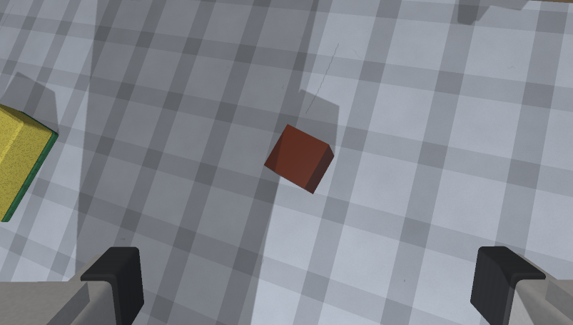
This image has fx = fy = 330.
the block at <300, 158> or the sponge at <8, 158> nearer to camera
Looks like the block.

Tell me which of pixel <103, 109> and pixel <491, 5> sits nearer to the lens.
Pixel <491, 5>, by the look of it.

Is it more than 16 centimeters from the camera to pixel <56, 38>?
Yes

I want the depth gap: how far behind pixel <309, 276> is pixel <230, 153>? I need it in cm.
3.7 centimeters behind.

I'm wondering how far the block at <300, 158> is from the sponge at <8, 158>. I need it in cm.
About 26.8 centimeters apart.

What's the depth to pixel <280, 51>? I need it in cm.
Roughly 28.5 centimeters from the viewpoint.

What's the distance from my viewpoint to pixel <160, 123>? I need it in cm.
Its depth is about 29.9 centimeters.

